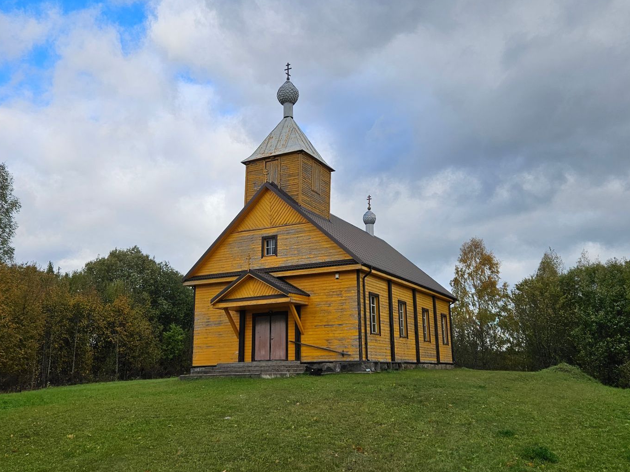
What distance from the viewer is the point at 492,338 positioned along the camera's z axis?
139 ft

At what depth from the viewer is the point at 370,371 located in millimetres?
20492

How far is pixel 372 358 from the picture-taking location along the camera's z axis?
2133cm

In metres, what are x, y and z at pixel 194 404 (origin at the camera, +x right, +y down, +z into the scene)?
(-2.92, 4.09, 13.78)

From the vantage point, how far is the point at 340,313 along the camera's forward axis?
69.6ft

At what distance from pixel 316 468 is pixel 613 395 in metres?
12.0

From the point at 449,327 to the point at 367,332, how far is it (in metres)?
11.5

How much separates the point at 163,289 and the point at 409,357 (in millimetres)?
30636

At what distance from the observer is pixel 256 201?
79.7 ft

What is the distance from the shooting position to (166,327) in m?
48.2

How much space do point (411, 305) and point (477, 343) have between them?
1929 centimetres

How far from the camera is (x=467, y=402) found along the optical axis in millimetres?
13780

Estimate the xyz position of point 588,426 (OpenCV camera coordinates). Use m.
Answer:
(5.80, 4.05, 11.92)

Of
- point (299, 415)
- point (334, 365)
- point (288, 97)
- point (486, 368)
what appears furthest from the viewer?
point (486, 368)

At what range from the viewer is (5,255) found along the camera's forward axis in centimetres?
3848

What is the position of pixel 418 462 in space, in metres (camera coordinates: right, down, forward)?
(1.70, 3.74, 9.30)

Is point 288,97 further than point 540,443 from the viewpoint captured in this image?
Yes

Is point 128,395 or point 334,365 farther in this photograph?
point 334,365

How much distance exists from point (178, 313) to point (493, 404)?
3868 centimetres

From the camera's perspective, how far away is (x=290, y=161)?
83.0ft

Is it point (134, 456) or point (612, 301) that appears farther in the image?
point (612, 301)

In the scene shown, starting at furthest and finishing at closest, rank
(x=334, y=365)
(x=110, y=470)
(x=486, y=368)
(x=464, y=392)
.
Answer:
(x=486, y=368) → (x=334, y=365) → (x=464, y=392) → (x=110, y=470)

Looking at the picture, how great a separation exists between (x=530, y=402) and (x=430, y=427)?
432cm
